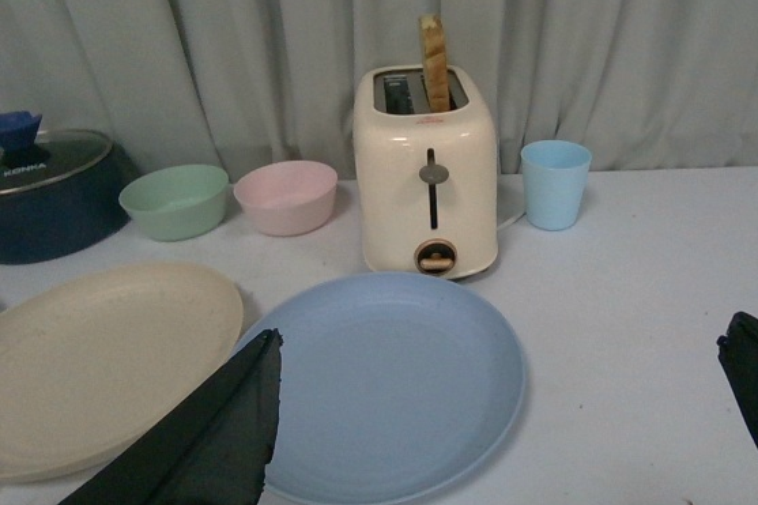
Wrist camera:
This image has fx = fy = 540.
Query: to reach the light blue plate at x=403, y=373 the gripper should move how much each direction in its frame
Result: 3.5 centimeters to the left, 25.9 centimeters down and 23.3 centimeters forward
